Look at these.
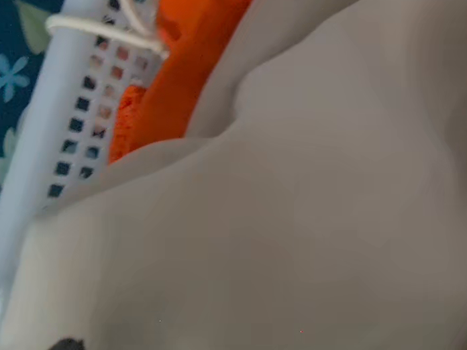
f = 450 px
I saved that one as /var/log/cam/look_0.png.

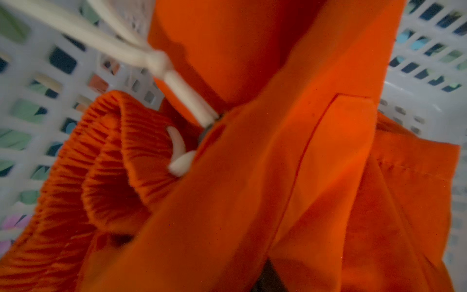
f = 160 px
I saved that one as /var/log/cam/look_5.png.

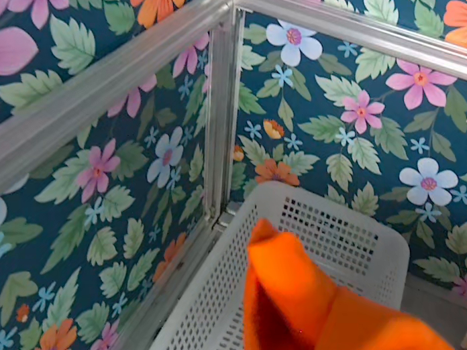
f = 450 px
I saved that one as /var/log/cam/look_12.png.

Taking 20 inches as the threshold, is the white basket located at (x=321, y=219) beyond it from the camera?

Yes.

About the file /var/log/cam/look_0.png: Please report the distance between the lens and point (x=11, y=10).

11.4 inches.

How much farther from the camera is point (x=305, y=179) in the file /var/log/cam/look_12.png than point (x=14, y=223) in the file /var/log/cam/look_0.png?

22.1 inches.

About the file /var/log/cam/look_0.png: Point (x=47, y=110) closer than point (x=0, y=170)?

Yes.

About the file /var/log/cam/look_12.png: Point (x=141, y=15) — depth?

19.9 inches.

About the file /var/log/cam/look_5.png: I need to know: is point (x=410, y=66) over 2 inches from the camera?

Yes.

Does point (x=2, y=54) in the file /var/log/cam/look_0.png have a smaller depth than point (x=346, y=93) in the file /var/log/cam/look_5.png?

No.

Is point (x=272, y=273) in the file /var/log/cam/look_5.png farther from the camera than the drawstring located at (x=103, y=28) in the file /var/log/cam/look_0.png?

No.

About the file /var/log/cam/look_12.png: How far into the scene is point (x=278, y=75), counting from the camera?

27.3 inches.

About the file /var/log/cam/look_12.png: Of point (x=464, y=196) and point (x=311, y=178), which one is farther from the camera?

Point (x=311, y=178).

